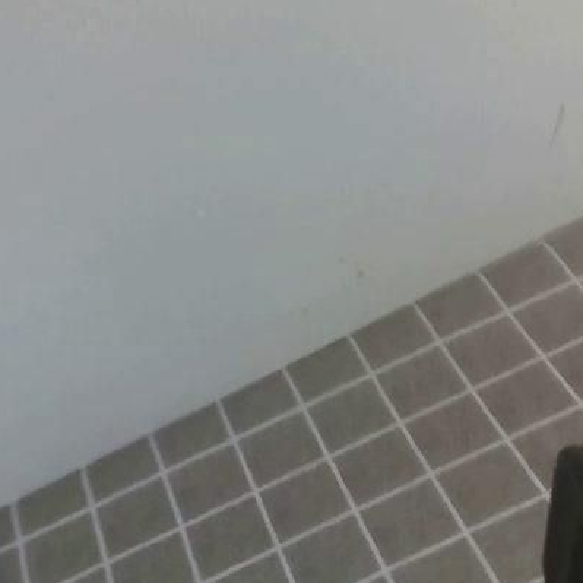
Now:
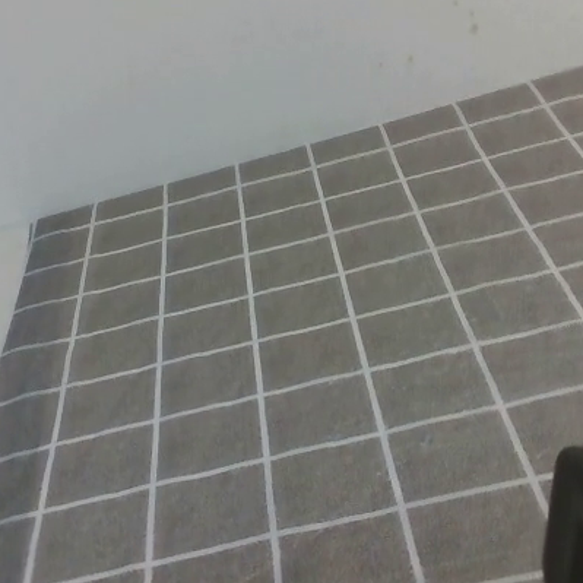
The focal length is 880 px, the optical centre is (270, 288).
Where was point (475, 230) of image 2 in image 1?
[413, 528]
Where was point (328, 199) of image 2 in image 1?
[259, 483]
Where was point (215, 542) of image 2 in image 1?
out of view
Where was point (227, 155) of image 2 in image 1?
[141, 423]
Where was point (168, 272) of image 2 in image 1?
out of view
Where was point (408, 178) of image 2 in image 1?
[331, 450]
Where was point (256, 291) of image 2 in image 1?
out of view
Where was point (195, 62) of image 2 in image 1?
[99, 365]
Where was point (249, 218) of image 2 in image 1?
[185, 516]
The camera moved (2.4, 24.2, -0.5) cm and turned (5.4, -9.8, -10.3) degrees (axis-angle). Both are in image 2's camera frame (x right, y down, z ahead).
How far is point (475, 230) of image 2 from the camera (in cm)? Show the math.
Same point in image 1: (413, 528)
Lens distortion: small
Corrected for the turn = (413, 528) rotated by (-5.4, 9.8, 10.3) degrees = (523, 669)
Parallax in y = 669 - 230 = 439 px
Pixels from centre = 669 - 288 = 381 px
Depth = (focal length * move down - pixels from centre * move ahead) / parallax = (880 * 24.2 - 381 * (-0.5)) / 439 = (21296 - (-190.5)) / 439 = 21486.5 / 439 = 48.9 cm
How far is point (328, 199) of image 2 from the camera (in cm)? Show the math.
Same point in image 1: (259, 483)
Lens distortion: small
Corrected for the turn = (259, 483) rotated by (-5.4, 9.8, 10.3) degrees = (368, 583)
Parallax in y = 583 - 199 = 384 px
Pixels from centre = 583 - 288 = 295 px
Depth = (focal length * move down - pixels from centre * move ahead) / parallax = (880 * 24.2 - 295 * (-0.5)) / 384 = (21296 - (-147.5)) / 384 = 21443.5 / 384 = 55.8 cm
